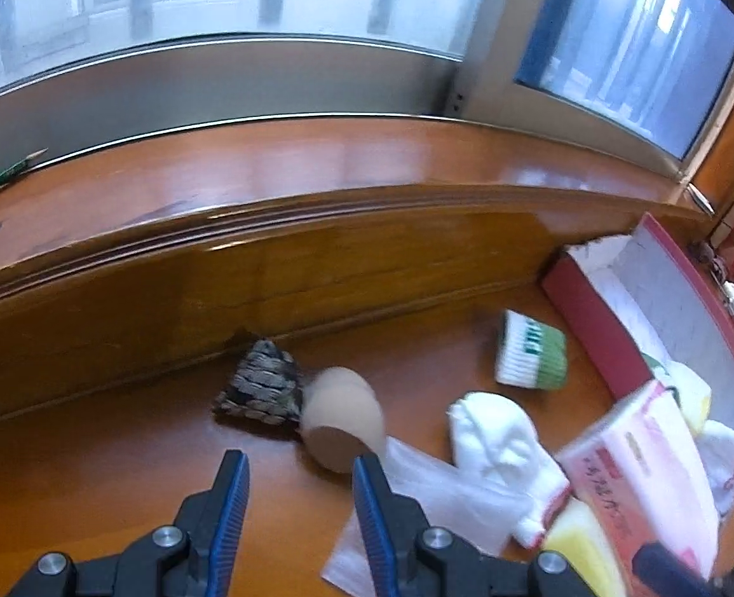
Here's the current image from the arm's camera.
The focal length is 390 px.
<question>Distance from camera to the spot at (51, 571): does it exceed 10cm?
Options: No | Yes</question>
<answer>No</answer>
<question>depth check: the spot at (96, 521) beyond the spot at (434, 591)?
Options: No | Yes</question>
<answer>Yes</answer>
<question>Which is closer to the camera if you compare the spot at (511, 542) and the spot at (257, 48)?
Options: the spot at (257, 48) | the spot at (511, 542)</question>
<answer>the spot at (511, 542)</answer>
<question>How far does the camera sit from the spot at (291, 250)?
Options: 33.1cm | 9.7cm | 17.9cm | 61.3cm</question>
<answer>17.9cm</answer>
